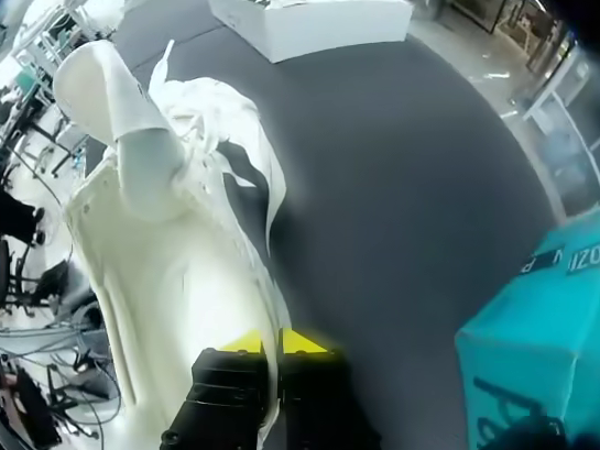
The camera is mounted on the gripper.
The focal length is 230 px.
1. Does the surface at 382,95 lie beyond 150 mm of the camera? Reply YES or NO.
YES
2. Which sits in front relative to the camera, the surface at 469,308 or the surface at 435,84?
the surface at 469,308
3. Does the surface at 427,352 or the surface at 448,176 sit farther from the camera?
the surface at 448,176
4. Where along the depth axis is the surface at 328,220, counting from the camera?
222 mm
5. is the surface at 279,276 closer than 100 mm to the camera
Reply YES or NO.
NO
